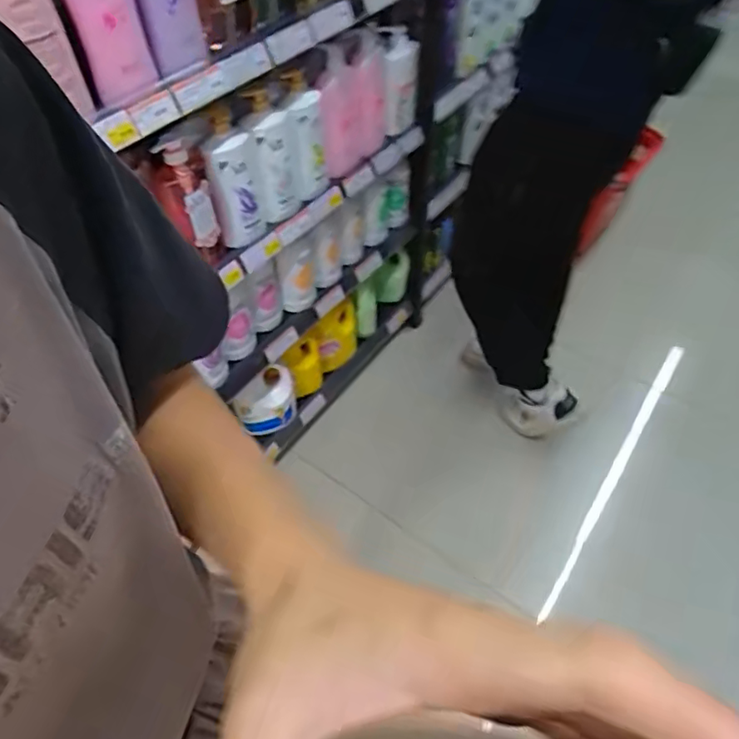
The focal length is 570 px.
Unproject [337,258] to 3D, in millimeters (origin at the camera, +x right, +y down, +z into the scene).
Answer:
(-80, -279, 1400)

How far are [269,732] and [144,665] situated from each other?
0.458ft

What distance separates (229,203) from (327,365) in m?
0.708

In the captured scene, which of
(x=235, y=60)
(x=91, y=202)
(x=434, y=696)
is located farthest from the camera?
(x=235, y=60)

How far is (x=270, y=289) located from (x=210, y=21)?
534 mm

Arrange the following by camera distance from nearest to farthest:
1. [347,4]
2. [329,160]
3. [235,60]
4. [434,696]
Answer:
[434,696], [235,60], [347,4], [329,160]

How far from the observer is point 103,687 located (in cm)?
24.7

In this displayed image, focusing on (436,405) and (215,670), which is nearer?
(215,670)

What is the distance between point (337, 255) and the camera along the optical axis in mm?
1391

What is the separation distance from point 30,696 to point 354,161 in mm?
1192

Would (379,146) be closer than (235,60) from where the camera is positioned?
No

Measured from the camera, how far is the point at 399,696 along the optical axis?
0.522ft

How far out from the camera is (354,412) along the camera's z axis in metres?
2.036

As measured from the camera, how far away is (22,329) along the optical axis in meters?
0.184

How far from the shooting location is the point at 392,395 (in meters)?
1.987

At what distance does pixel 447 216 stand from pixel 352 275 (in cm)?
42.8

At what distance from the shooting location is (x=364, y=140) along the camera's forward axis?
4.099 ft

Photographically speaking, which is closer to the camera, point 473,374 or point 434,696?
point 434,696

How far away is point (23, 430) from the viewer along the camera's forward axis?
18.5 centimetres

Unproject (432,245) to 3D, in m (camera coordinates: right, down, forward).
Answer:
(0.200, -0.401, 1.823)

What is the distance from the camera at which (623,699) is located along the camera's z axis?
133 millimetres

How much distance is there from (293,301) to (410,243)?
0.658 meters

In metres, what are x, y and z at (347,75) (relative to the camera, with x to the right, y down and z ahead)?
(-0.045, -0.607, 1.134)
